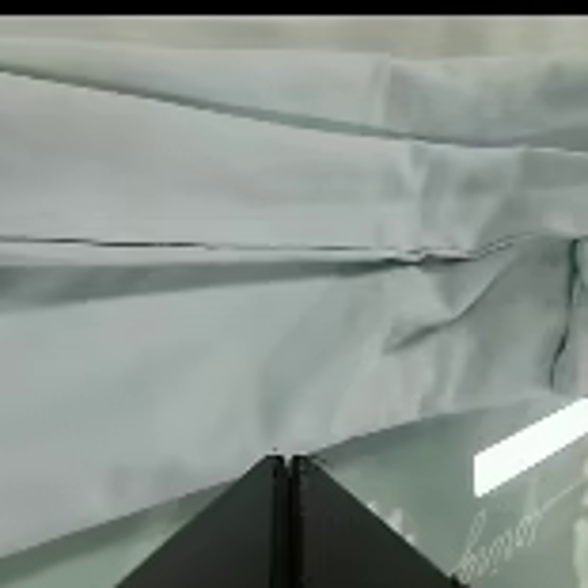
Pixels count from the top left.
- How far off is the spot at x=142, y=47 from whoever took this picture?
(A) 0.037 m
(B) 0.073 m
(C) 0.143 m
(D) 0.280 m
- D
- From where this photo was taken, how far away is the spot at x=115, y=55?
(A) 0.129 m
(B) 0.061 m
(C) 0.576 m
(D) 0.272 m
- D
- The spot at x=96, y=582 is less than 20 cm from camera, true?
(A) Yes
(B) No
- B
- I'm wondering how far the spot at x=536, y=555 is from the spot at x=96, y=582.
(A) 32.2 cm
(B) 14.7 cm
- A
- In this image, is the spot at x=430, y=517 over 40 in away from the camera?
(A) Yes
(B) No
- B
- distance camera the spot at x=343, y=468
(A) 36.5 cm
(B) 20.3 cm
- A
